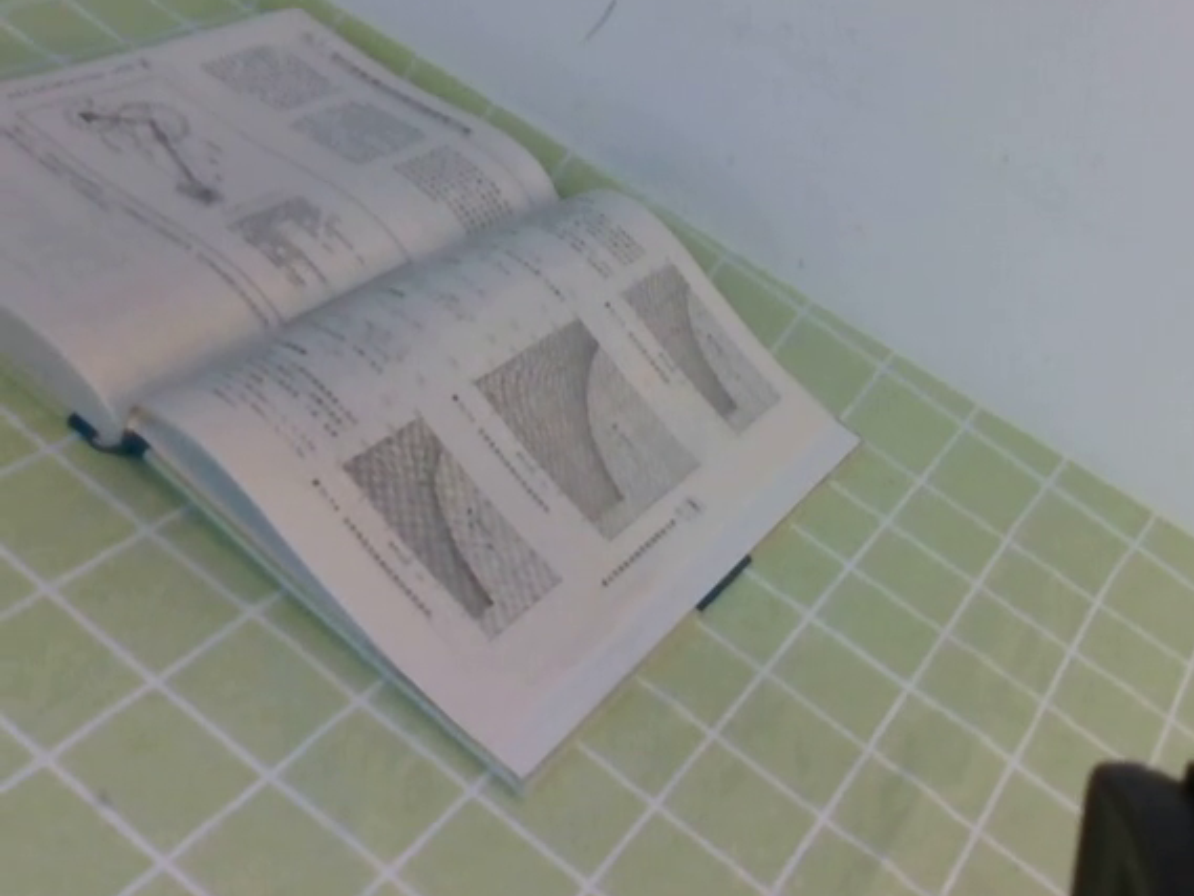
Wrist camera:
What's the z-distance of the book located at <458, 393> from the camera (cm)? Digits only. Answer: 48.5
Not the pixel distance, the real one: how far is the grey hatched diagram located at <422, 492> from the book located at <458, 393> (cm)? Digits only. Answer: 4.9
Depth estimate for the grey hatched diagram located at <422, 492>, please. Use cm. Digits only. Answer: 45.6
